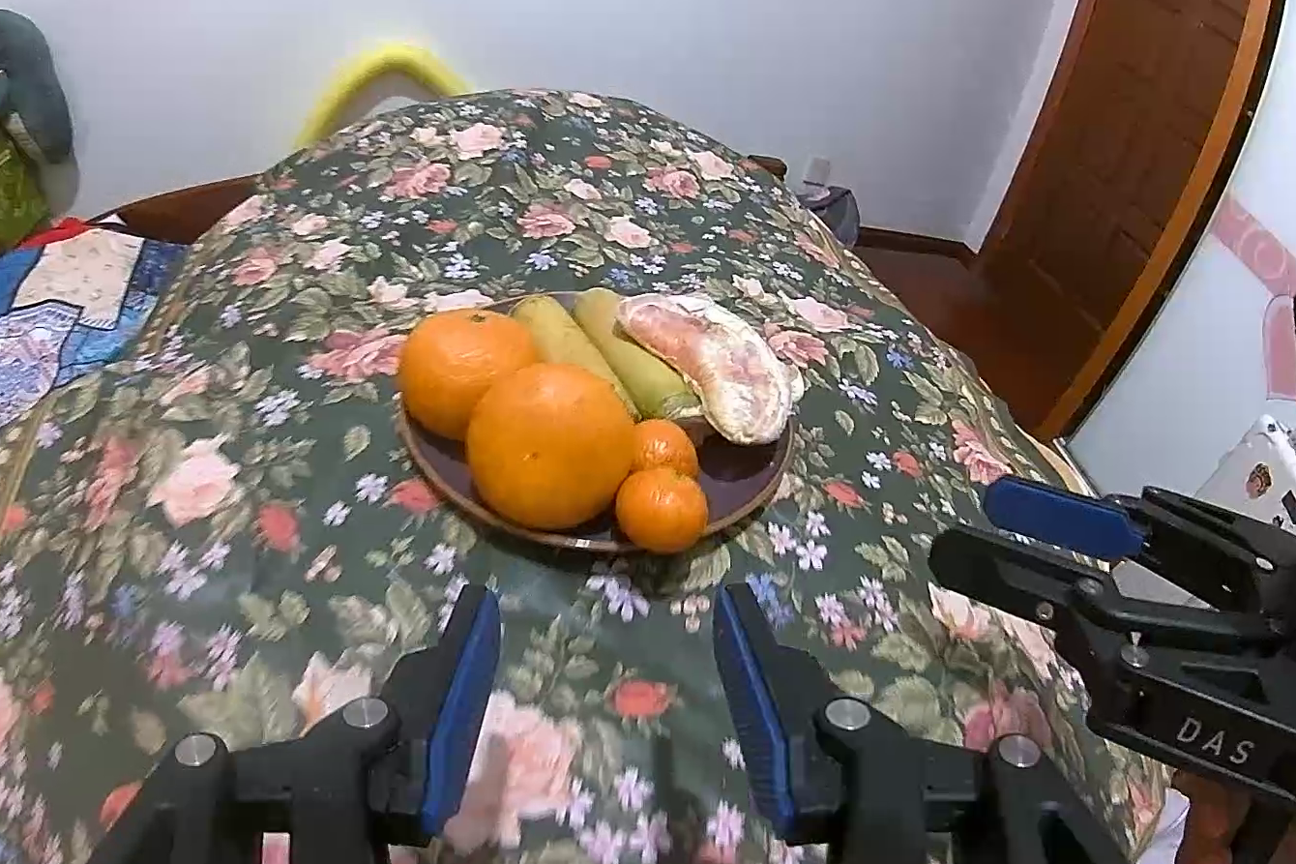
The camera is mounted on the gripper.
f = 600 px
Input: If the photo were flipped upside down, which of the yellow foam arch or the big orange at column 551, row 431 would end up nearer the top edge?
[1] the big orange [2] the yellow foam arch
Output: 1
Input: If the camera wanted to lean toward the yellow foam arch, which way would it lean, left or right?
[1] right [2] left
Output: 2
